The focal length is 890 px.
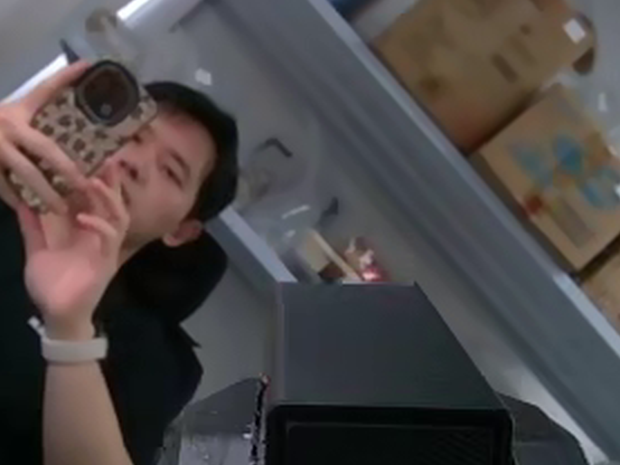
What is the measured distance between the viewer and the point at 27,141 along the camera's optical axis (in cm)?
69.3

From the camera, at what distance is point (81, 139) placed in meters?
0.709

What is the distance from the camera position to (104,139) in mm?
714

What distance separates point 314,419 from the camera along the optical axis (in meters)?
0.070

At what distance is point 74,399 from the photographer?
785mm

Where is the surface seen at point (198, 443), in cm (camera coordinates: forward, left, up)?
(7.8, 1.0, -1.9)

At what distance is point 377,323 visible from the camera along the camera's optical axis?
0.305 ft

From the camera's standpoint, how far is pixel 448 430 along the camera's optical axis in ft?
0.231

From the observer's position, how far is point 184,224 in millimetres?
1030

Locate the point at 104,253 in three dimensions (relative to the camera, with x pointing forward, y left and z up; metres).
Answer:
(0.727, 0.170, -0.018)

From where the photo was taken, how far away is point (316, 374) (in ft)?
0.253
